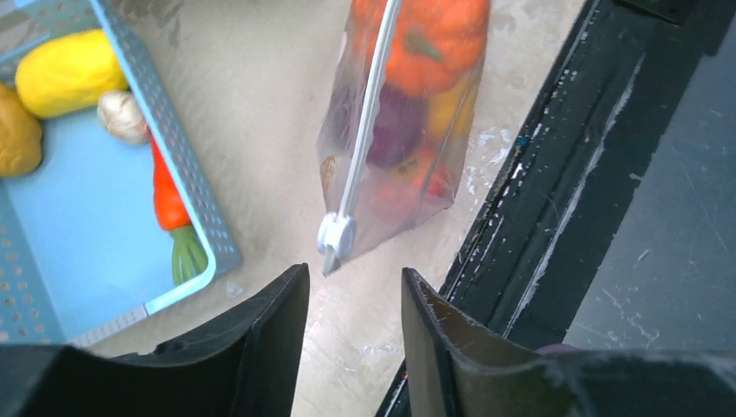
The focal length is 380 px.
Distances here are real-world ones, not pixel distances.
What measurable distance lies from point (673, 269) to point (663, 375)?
41.3 cm

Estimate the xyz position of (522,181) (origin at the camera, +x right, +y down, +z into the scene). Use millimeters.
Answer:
(148, -29, 369)

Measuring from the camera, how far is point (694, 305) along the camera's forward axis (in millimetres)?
345

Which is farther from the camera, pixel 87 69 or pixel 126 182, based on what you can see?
pixel 126 182

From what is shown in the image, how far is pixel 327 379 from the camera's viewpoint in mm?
360

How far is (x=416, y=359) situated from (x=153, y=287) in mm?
350

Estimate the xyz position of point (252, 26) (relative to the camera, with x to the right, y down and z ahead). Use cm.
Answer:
(-12.9, -19.7, 39.9)

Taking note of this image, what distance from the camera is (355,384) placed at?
359 mm

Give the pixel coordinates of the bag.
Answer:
(408, 204)

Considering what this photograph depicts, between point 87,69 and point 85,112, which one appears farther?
point 85,112

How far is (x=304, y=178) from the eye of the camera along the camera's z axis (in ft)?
1.246

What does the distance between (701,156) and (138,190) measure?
22.06 inches

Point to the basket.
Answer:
[182,165]

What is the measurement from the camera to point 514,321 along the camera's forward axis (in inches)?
13.86

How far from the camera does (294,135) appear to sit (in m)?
0.385

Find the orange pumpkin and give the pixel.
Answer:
(443,44)

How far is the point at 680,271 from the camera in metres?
0.349

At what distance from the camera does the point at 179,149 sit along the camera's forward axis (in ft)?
1.126

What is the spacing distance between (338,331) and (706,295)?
13.66 inches
